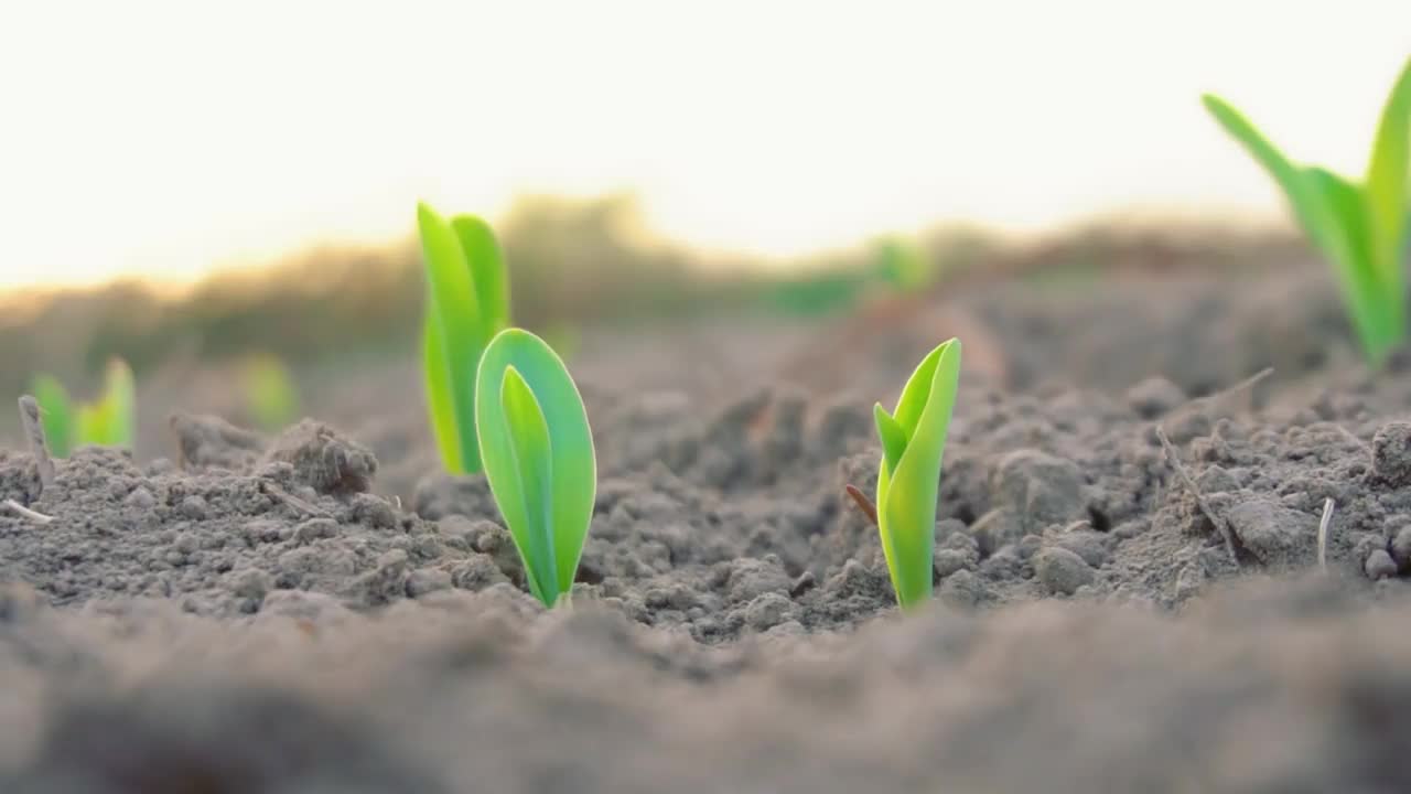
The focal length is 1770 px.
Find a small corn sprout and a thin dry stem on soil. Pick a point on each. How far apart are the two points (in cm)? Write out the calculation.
Small corn sprout: at (538, 458), depth ≈ 25.4 cm
Thin dry stem on soil: at (1198, 495), depth ≈ 25.4 cm
Gap across the image ≈ 9.5 cm
Depth gap = 25.4 - 25.4 = 0.0 cm
Straight-line distance = √(gap across the image² + depth gap²) = √(9.5² + 0.0²) = 9.5 cm
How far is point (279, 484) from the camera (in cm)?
26.8
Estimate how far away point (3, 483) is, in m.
0.26
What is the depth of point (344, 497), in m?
0.27
